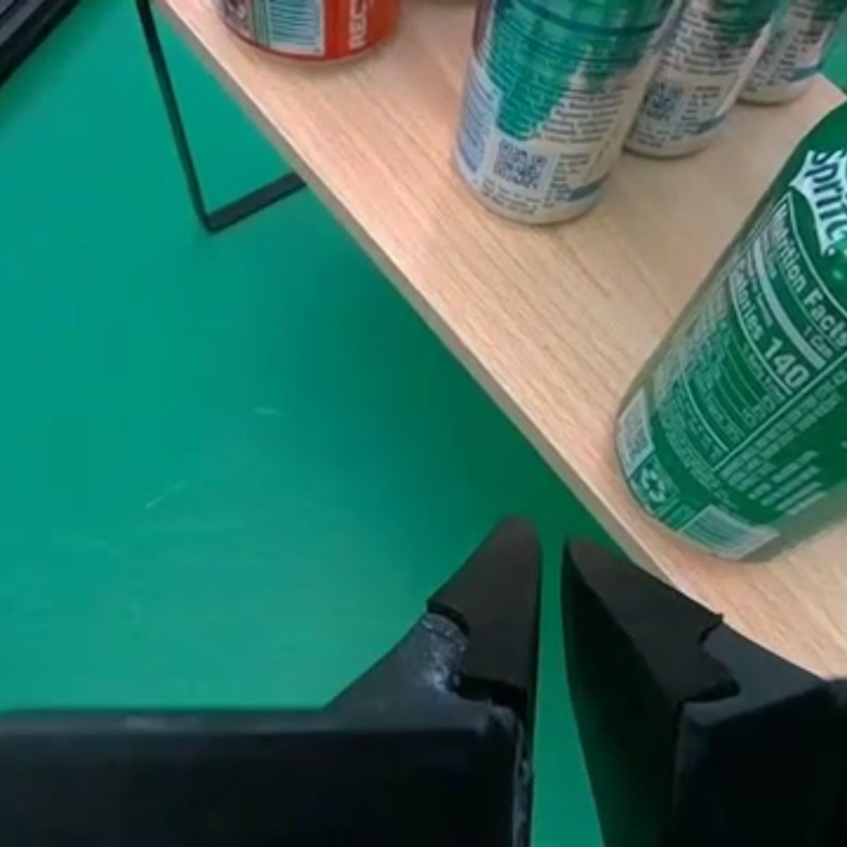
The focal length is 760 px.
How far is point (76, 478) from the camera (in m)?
0.337
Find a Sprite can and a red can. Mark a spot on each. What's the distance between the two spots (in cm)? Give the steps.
Sprite can: pixel (563, 50), depth ≈ 18.9 cm
Red can: pixel (337, 38), depth ≈ 24.5 cm
Gap in the image plane ≈ 7.4 cm
Depth gap = 24.5 - 18.9 = 5.6 cm
Distance = √(gap in the image plane² + depth gap²) = √(7.4² + 5.6²) = 9.3 cm
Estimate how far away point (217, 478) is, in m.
0.346
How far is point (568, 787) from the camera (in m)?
0.318
